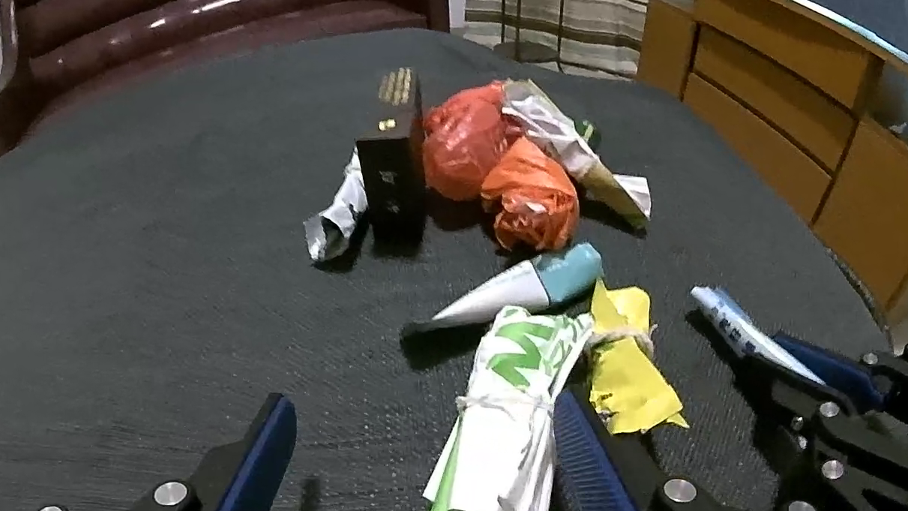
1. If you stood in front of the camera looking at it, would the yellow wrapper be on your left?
yes
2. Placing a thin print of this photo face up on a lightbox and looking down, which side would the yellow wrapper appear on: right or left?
right
